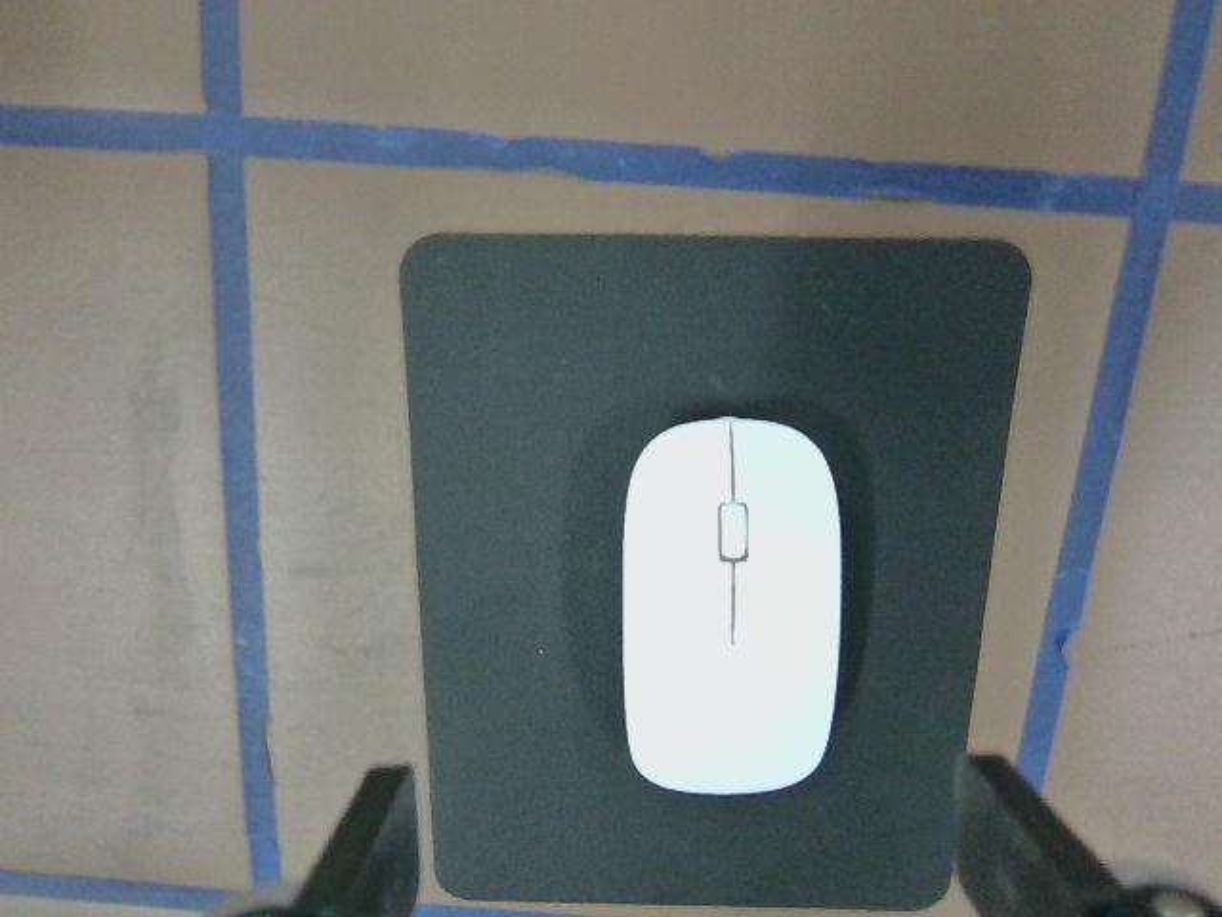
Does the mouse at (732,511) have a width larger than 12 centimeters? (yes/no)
no
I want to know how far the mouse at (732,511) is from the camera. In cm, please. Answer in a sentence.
From where the picture was taken, the mouse at (732,511) is about 22.7 centimeters away.
